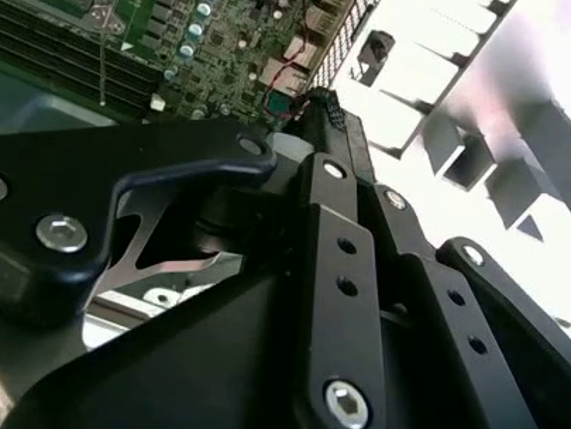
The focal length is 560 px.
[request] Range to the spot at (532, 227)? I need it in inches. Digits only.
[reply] 15.8
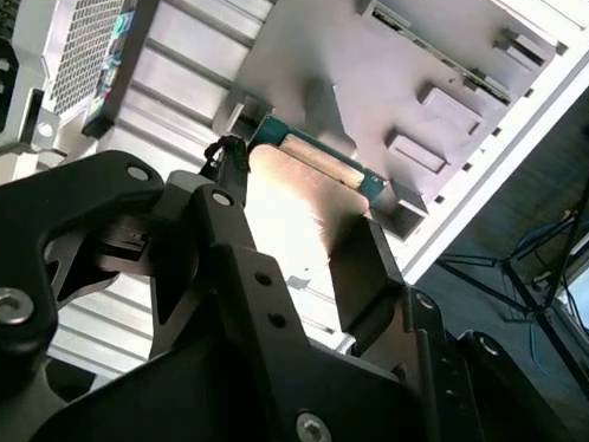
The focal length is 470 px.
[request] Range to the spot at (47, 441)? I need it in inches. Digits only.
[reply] 2.1
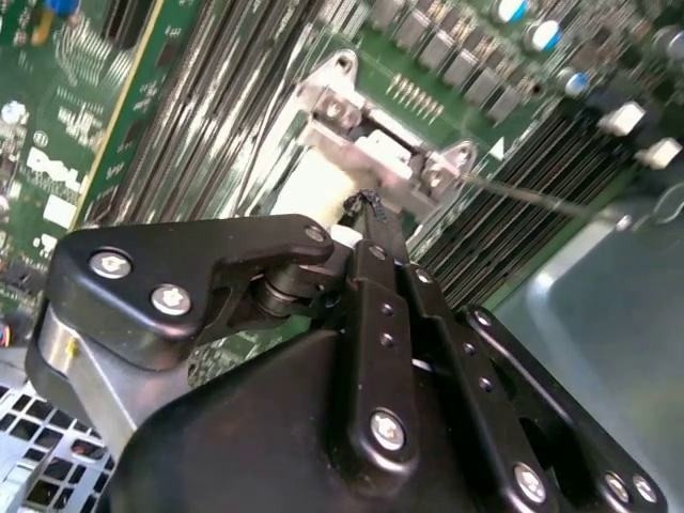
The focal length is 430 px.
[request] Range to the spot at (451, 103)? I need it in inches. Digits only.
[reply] 6.0
